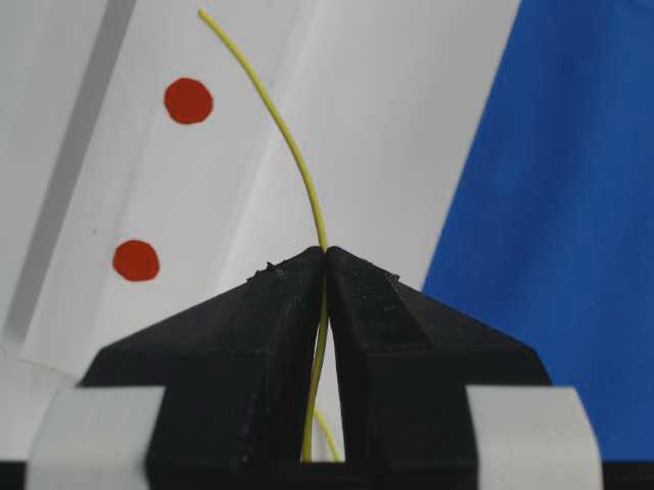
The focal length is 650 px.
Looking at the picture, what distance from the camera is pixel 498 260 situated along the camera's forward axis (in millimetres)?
289

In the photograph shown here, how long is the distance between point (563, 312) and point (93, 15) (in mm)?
233

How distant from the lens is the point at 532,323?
295 millimetres

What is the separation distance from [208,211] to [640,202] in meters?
0.20

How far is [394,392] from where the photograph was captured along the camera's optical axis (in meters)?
0.07

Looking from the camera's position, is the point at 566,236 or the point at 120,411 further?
the point at 566,236

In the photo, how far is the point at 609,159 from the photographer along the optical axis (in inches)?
11.46

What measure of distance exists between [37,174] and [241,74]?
3.33 inches

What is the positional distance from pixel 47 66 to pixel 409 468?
0.22 meters

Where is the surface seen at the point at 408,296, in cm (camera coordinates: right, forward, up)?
(1.6, 10.8, -0.9)

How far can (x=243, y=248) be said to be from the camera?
0.26m

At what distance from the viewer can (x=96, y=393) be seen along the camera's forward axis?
2.78 inches

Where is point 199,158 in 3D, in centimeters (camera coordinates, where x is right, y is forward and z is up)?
(-4.1, 23.1, 2.9)

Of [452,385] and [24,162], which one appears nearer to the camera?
[452,385]

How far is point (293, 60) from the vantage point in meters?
0.25

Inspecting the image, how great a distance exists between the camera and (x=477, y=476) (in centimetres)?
6.3

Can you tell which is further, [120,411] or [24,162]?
[24,162]
